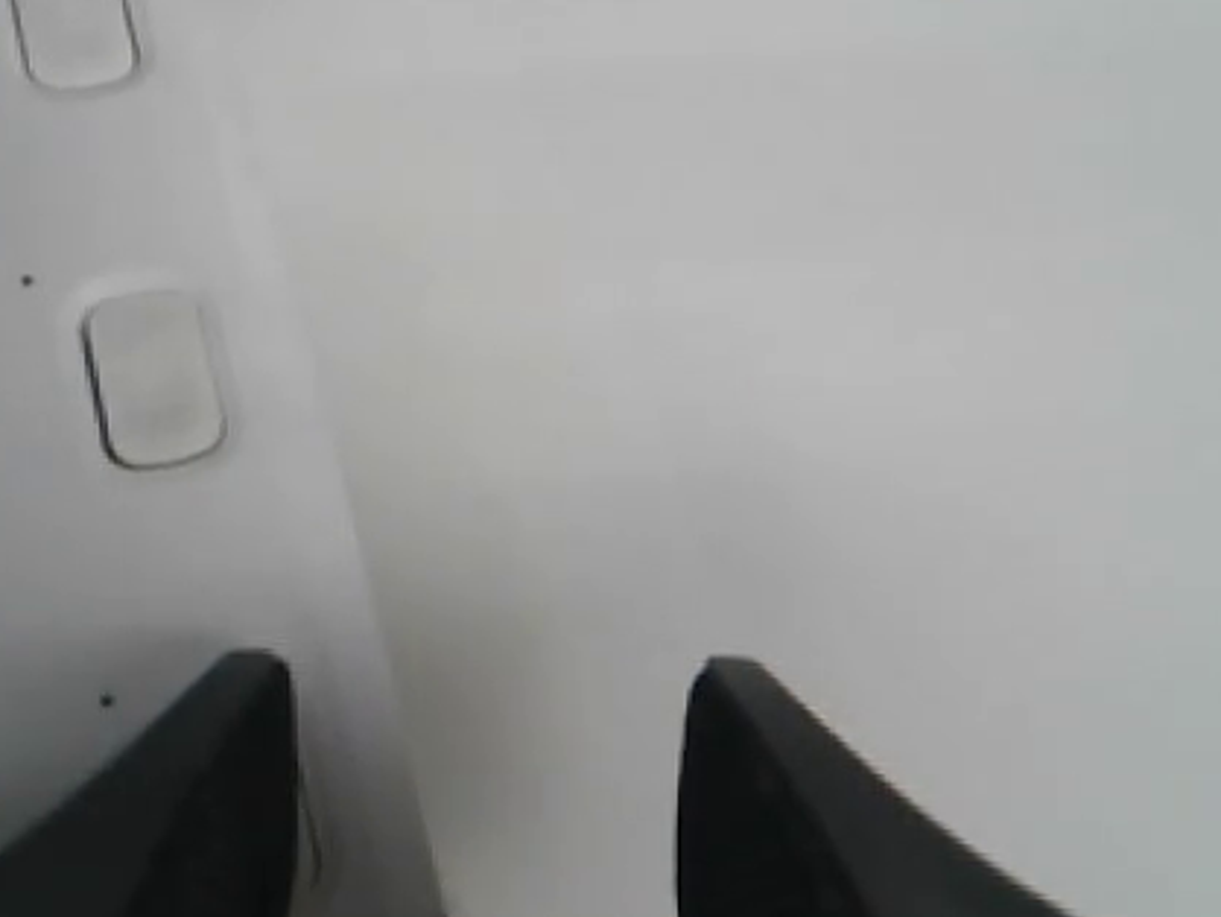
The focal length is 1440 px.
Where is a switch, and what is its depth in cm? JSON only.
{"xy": [144, 340], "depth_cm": 14.3}
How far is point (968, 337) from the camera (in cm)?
18.6
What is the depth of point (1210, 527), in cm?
18.2
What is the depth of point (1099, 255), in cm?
19.3
